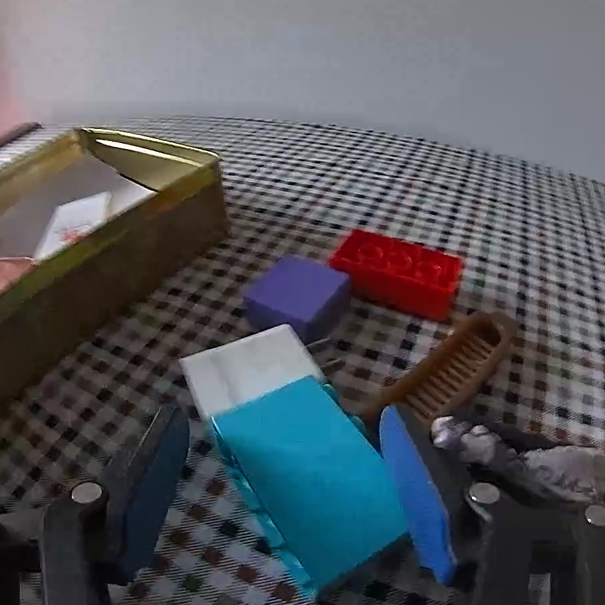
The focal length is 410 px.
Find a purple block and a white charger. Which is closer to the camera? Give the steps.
Purple block: pixel (297, 295), depth: about 18.6 cm
White charger: pixel (251, 373), depth: about 15.2 cm
Comparison: 15.2 < 18.6
Answer: white charger
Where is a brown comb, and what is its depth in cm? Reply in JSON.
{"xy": [452, 370], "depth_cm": 15.6}
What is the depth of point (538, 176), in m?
0.329
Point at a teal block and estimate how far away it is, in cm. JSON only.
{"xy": [311, 487], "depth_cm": 10.8}
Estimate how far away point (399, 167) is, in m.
0.333
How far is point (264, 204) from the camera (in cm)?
29.1
